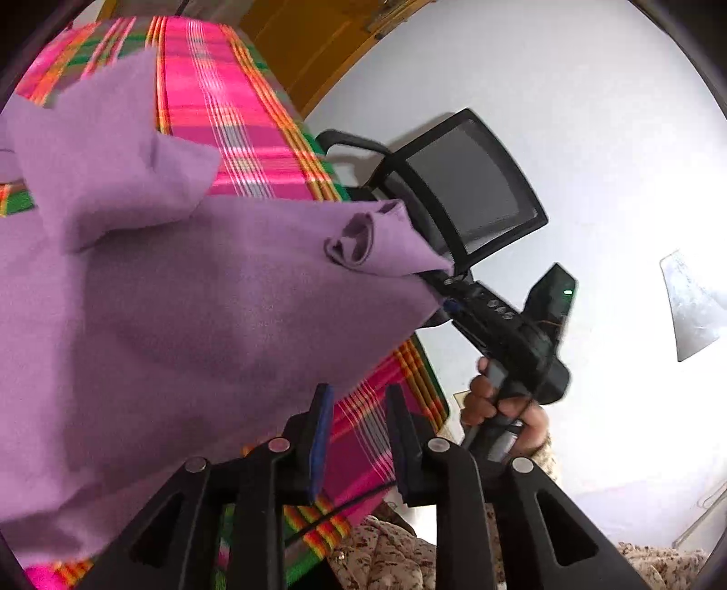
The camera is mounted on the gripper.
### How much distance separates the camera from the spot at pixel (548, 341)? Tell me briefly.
The spot at pixel (548, 341) sits about 179mm away.

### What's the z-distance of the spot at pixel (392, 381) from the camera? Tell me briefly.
I'd say 213mm.

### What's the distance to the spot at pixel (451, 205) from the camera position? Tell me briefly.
Roughly 791mm from the viewpoint.

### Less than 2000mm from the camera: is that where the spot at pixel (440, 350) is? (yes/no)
Yes.

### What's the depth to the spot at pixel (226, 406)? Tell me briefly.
It's roughly 125mm from the lens.

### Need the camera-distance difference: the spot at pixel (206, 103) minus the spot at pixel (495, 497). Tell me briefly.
By about 114mm.

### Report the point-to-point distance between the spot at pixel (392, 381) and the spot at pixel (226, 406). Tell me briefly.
Close to 128mm.

